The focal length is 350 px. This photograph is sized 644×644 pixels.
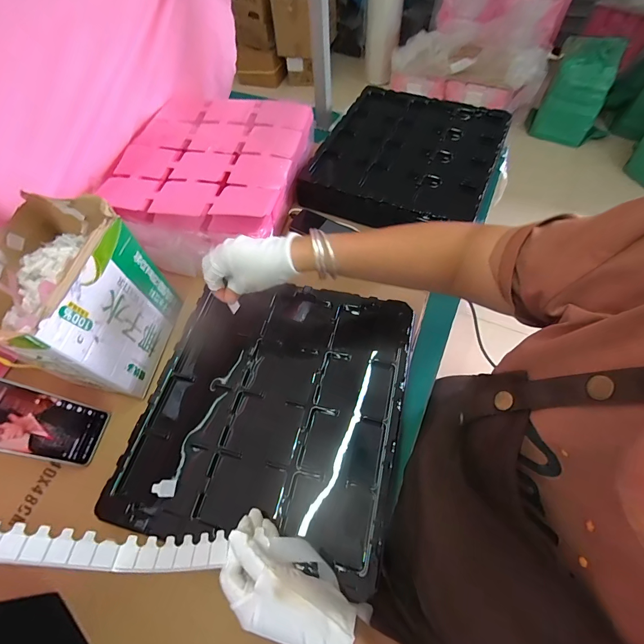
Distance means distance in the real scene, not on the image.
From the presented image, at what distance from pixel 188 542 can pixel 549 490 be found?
0.344 metres

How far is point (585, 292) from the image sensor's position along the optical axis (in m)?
0.263

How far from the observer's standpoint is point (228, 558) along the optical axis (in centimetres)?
34.2

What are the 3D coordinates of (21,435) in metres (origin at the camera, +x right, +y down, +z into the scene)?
(-0.376, 0.142, 0.434)

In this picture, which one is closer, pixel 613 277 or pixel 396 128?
pixel 613 277

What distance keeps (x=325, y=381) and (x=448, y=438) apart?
0.592 ft

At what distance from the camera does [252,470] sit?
0.445 metres

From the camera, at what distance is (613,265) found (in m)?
0.248

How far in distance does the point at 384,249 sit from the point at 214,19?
67.5 centimetres

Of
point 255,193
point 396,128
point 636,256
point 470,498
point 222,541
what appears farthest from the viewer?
point 396,128

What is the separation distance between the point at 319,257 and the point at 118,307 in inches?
10.94

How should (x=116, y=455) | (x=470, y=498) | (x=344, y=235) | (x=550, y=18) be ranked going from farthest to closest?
1. (x=550, y=18)
2. (x=116, y=455)
3. (x=344, y=235)
4. (x=470, y=498)

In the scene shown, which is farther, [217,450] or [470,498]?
[217,450]

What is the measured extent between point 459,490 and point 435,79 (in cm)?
241.9

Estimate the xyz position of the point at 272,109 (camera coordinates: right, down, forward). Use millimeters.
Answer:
(-94, -405, 662)

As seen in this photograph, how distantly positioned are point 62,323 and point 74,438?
194 millimetres

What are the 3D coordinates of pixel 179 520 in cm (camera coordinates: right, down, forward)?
(-16.8, 23.5, 41.0)

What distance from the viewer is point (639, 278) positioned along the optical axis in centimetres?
23.5

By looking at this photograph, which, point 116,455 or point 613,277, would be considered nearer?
point 613,277

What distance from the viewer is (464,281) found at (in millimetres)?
416

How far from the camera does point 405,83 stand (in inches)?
84.11

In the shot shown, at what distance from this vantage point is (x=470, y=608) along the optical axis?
25.8 centimetres

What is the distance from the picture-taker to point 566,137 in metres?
1.996
